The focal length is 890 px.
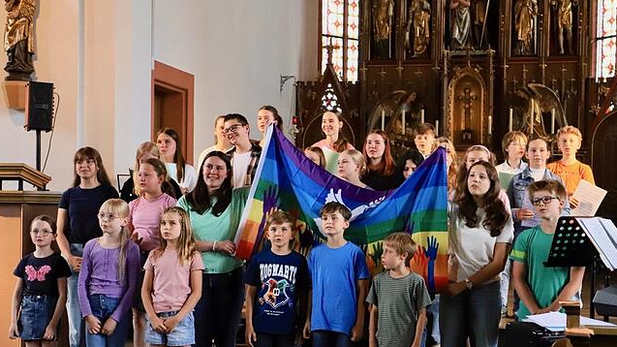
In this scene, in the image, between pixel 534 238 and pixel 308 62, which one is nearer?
pixel 534 238

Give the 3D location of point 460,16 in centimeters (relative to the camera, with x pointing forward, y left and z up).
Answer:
(1477, -254, 262)

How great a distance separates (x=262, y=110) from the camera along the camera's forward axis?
6.23m

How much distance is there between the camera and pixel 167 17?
9.35 meters

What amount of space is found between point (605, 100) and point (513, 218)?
783 cm

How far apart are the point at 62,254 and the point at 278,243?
1564mm

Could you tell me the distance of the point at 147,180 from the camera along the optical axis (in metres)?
5.36

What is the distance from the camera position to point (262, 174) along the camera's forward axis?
18.0 ft

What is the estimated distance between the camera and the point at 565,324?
13.7ft

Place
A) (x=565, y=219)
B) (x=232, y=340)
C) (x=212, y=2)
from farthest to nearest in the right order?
(x=212, y=2) > (x=232, y=340) > (x=565, y=219)

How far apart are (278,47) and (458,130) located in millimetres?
3223

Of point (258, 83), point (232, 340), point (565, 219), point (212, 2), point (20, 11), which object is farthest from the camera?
point (258, 83)

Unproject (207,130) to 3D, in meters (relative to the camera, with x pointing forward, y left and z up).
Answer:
(10.79, 1.22, 0.52)

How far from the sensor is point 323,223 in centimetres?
500

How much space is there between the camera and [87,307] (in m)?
5.11

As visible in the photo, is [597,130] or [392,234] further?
[597,130]

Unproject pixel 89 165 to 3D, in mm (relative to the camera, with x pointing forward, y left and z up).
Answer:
(5676, 1392, 52)

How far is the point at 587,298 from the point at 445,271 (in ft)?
16.5

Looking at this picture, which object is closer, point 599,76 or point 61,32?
point 61,32

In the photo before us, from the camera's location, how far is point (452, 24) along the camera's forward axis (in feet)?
48.7

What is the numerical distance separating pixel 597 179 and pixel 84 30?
325 inches

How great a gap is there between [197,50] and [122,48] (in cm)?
191

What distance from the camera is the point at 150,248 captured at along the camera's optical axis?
5445 mm
